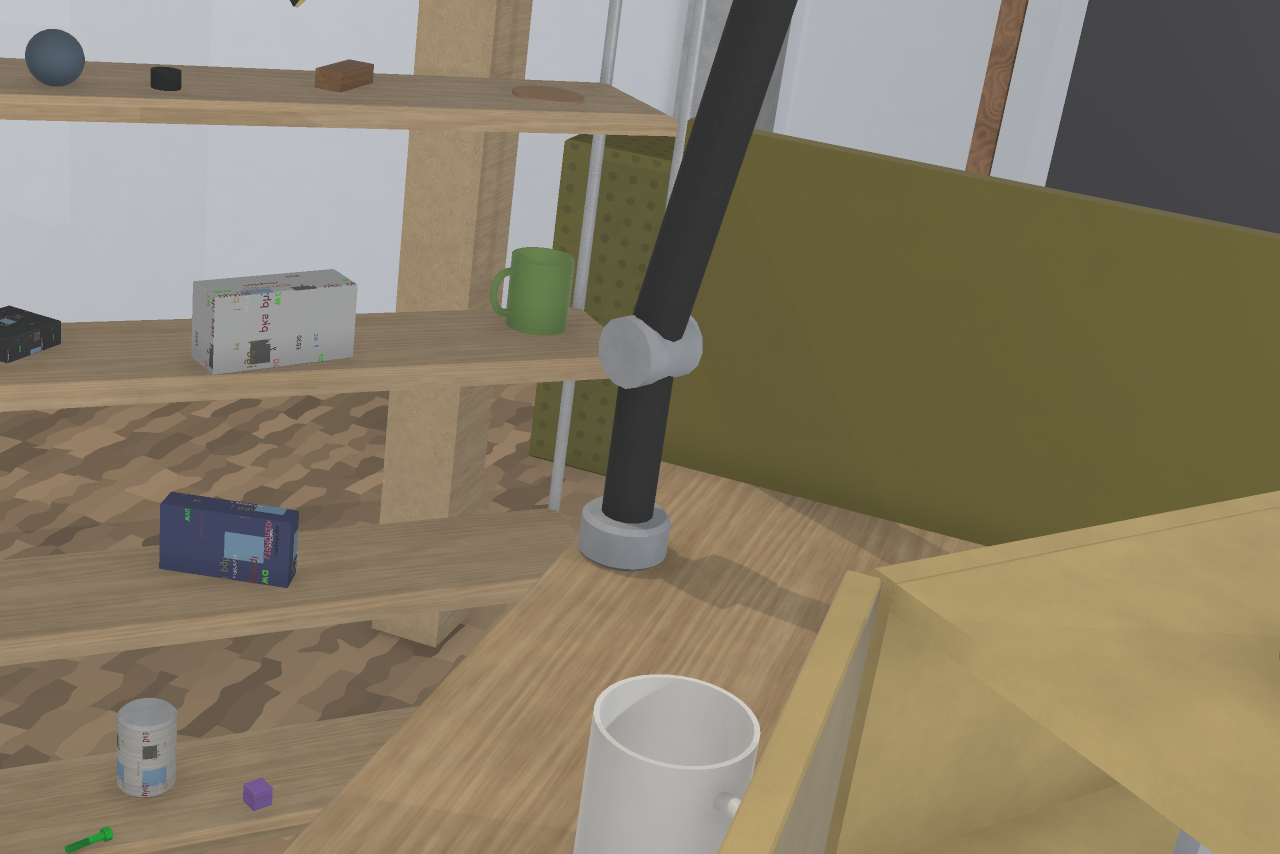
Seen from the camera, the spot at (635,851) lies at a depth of 0.78 m.
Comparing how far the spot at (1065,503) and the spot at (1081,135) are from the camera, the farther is the spot at (1081,135).
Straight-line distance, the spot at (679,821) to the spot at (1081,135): 2.05 m.
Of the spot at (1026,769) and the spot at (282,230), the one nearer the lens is the spot at (1026,769).
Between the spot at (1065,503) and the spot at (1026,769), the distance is 0.62 m.
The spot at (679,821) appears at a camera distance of 0.77 m.
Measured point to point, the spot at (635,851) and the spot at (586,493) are 2.33 m apart.
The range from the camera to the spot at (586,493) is 3.11 m.
